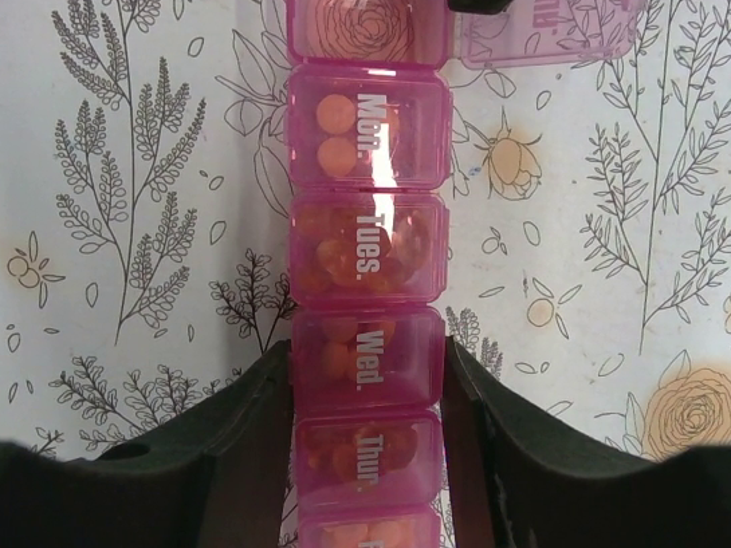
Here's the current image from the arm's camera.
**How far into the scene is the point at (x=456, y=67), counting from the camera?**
About 14.9 centimeters.

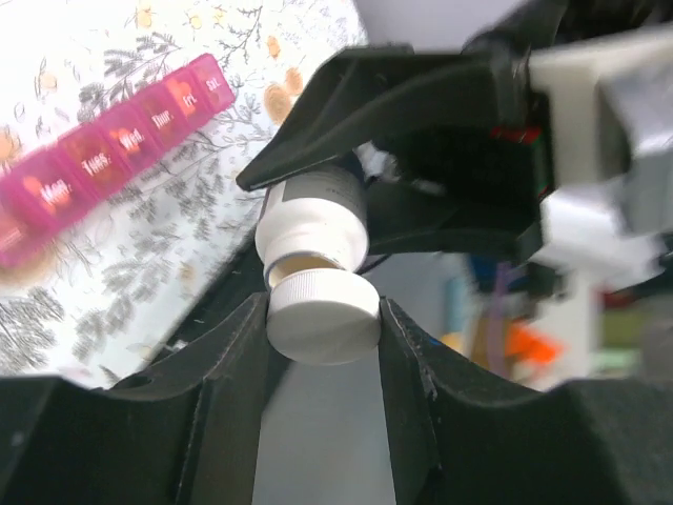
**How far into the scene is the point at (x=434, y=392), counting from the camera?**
About 7.2 centimeters.

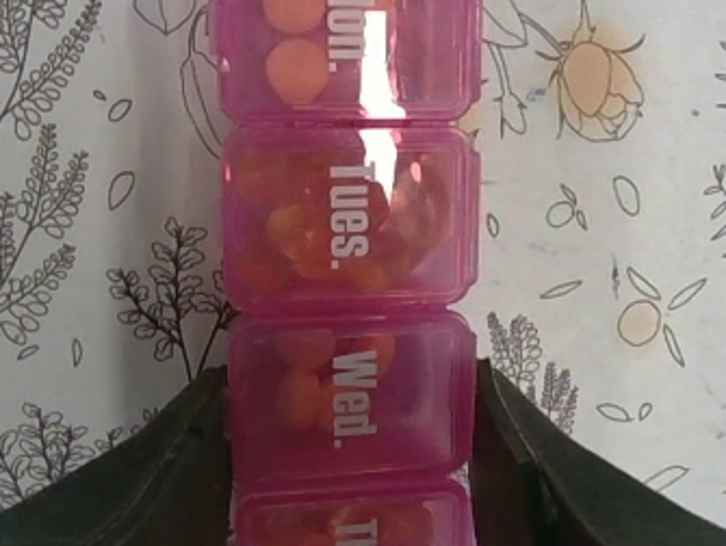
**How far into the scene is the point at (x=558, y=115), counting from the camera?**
About 15.6 centimeters.

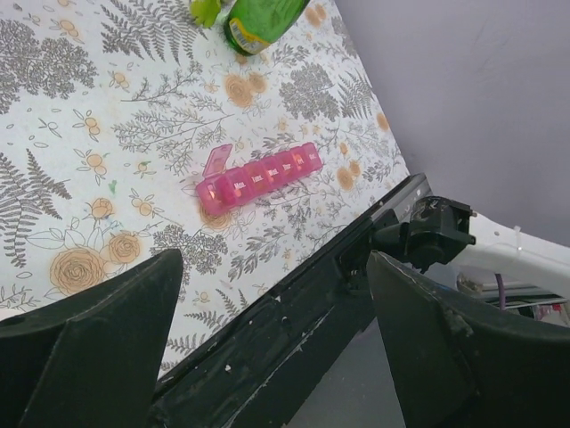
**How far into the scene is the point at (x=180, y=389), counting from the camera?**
About 31.3 centimeters.

